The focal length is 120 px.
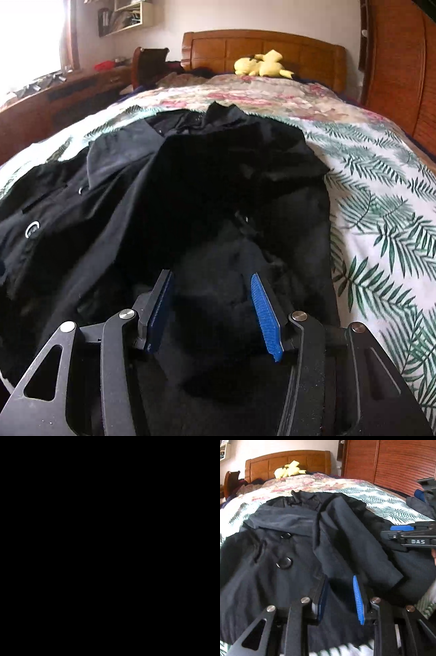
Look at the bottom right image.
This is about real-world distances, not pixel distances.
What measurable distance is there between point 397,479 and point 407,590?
105.6 centimetres

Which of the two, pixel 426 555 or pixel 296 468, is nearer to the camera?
pixel 426 555

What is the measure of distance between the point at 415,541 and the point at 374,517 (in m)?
0.224

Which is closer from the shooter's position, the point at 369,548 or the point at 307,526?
the point at 369,548

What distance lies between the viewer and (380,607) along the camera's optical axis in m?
0.066

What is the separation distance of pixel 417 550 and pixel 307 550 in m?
0.229

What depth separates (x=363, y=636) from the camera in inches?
3.88

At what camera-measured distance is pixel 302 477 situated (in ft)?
4.432

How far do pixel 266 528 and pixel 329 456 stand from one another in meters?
2.060

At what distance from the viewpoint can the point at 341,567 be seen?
15.0cm

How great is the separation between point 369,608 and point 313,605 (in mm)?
40

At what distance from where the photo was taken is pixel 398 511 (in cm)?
45.4

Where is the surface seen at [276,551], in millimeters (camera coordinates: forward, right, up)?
(198, -95, -7)

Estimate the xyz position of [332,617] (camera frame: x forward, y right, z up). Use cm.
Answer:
(11.4, 0.3, -7.8)

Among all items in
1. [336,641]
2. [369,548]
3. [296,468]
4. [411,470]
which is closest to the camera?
[336,641]

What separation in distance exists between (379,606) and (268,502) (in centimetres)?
58.0

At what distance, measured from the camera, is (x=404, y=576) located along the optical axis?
159 millimetres

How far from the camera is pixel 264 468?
1.304 m

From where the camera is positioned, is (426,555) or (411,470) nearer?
(426,555)

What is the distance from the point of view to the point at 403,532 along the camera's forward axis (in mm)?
163

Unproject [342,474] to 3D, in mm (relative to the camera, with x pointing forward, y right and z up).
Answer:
(1580, 197, 1175)

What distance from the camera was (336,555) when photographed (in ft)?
0.532

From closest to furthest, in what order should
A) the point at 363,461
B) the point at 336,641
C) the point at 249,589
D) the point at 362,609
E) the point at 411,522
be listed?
1. the point at 362,609
2. the point at 336,641
3. the point at 249,589
4. the point at 411,522
5. the point at 363,461
